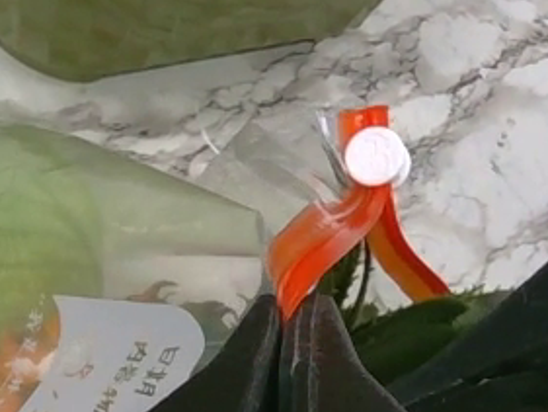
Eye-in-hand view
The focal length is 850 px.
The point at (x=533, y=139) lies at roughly 53.5cm from the camera.
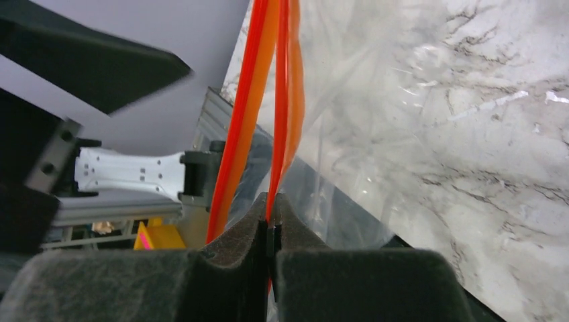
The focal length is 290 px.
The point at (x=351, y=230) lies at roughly 35.5cm from the camera.
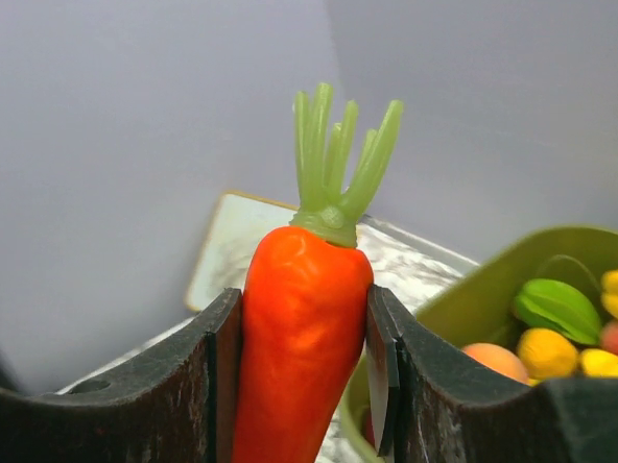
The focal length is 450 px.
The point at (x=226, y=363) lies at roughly 11.8cm from the camera.
